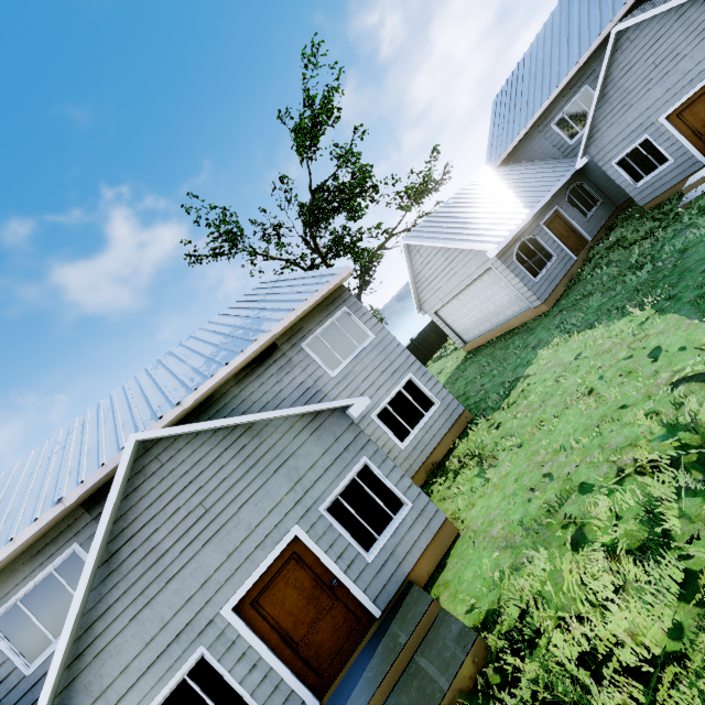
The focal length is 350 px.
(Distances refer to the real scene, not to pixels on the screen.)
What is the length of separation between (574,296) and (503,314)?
319 cm

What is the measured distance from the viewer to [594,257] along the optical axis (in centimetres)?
1506

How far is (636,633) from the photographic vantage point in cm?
365

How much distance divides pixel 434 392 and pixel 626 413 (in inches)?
218

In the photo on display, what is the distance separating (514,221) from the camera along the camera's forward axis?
47.8 ft

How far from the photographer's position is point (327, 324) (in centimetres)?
1108

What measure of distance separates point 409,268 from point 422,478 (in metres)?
10.9

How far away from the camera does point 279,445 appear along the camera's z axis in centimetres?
682

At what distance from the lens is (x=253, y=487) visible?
6.49 metres

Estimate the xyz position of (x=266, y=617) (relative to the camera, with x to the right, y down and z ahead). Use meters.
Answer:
(-1.48, 4.52, 6.02)

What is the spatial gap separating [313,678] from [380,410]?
626 cm

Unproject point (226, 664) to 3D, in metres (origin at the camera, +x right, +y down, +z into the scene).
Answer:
(-2.02, 4.99, 5.64)

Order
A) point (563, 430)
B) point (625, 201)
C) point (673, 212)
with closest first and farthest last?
point (563, 430)
point (673, 212)
point (625, 201)

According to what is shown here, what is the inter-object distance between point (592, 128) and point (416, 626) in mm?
17201

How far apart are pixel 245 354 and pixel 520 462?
719cm

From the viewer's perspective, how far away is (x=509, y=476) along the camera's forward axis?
7.53m

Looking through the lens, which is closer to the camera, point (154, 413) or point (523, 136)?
point (154, 413)

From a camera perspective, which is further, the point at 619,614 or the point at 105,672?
the point at 105,672

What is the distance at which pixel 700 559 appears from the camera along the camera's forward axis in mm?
3998

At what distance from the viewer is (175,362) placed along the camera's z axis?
1218 centimetres

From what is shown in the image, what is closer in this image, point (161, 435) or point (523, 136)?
point (161, 435)

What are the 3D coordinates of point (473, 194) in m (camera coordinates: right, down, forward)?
(6.13, -8.04, 17.92)

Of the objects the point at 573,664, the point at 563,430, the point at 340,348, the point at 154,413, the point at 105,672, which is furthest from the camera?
the point at 340,348
